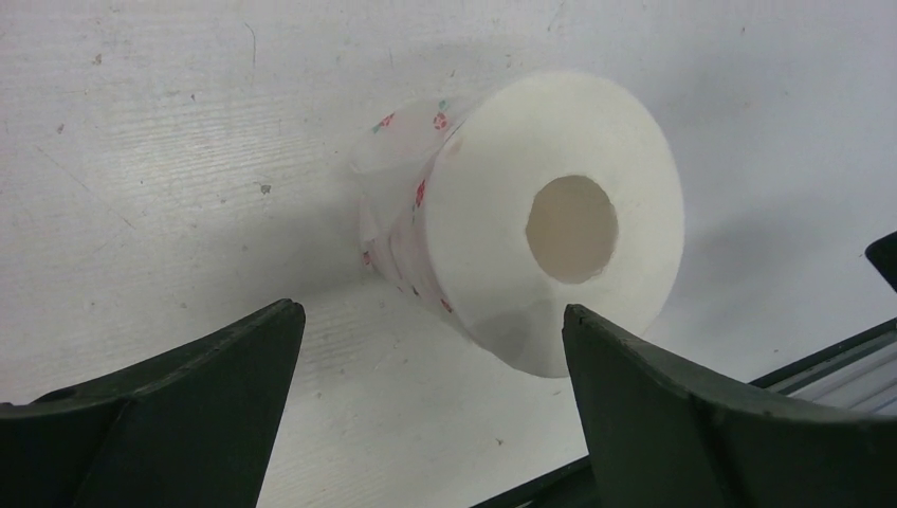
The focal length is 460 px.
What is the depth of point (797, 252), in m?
0.387
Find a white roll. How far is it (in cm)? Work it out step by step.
Pixel: (531, 224)
Endpoints: (492, 95), (559, 376)
Size in the image = sqrt((559 - 492)^2 + (376 - 95)^2) = 289 px
Physical size ≈ 10.2 cm
Depth = focal length * physical size / size in the image = 460 * 10.2 / 289 = 16.2 cm
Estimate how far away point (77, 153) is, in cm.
19.9
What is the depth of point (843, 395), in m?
0.435
